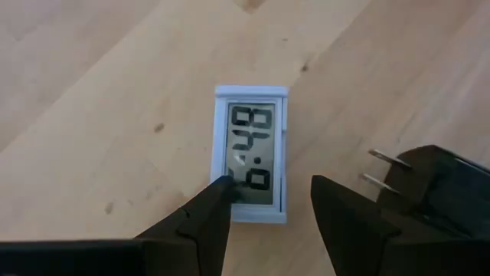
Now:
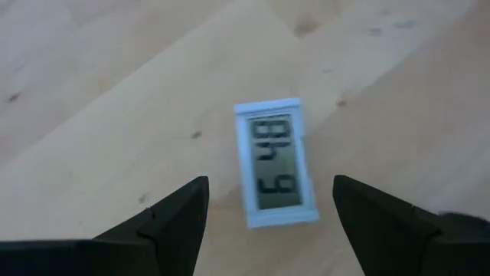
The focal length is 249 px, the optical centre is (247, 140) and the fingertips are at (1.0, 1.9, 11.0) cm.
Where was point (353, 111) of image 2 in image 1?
[316, 75]
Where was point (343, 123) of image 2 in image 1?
[309, 88]
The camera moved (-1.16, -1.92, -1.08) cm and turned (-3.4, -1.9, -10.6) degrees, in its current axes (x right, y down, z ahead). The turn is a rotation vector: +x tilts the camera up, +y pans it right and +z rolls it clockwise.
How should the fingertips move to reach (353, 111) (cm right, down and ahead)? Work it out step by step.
In image 1: (316, 75)
Lens distortion: small
Without the rotation = (316, 75) rotated by (3.4, 1.9, 10.6) degrees = (339, 73)
Parallax in y = 73 - 111 = -38 px
Pixels from centre = 73 - 140 = -67 px
Depth = (focal length * move down - pixels from centre * move ahead) / parallax = (249 * (-1.92) - (-67) * (-1.08)) / (-38) = (-478.08 - 72.36) / (-38) = -550.44 / (-38) = 14.5 cm
Right of the camera = (x - centre x) * depth / focal length = (353 - 247) * 14.5 / 249 = 6.2 cm
Down from the camera = (y - centre y) * depth / focal length = (111 - 140) * 14.5 / 249 = -1.7 cm
Offset = (right, down, depth) - fingertips = (6.2, -1.7, 14.5) - (1.0, 1.9, 11.0) = (5.2, -3.6, 3.5) cm
Between the fingers? no
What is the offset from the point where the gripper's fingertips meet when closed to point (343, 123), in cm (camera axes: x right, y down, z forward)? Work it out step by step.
In image 1: (309, 88)
Lens distortion: small
Without the rotation = (309, 88) rotated by (3.4, 1.9, 10.6) degrees = (329, 85)
Parallax in y = 85 - 123 = -38 px
Pixels from centre = 85 - 140 = -55 px
Depth = (focal length * move down - pixels from centre * move ahead) / parallax = (249 * (-1.92) - (-55) * (-1.08)) / (-38) = (-478.08 - 59.4) / (-38) = -537.48 / (-38) = 14.1 cm
Right of the camera = (x - centre x) * depth / focal length = (343 - 247) * 14.1 / 249 = 5.4 cm
Down from the camera = (y - centre y) * depth / focal length = (123 - 140) * 14.1 / 249 = -1.0 cm
Offset = (right, down, depth) - fingertips = (5.4, -1.0, 14.1) - (1.0, 1.9, 11.0) = (4.4, -2.9, 3.1) cm
Between the fingers? no
